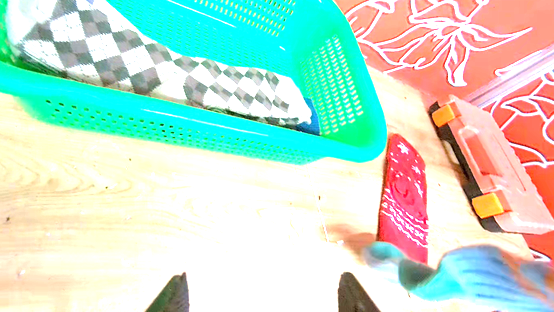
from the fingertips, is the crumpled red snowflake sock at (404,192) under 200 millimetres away Nope
